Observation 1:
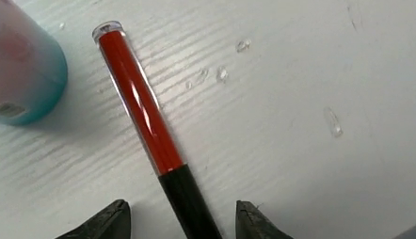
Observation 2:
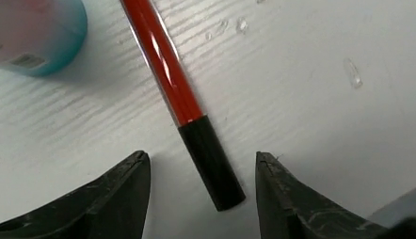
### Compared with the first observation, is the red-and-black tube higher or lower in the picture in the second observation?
Higher.

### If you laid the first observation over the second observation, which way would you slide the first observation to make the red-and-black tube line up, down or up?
Up.

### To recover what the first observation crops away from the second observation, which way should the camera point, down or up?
Down.

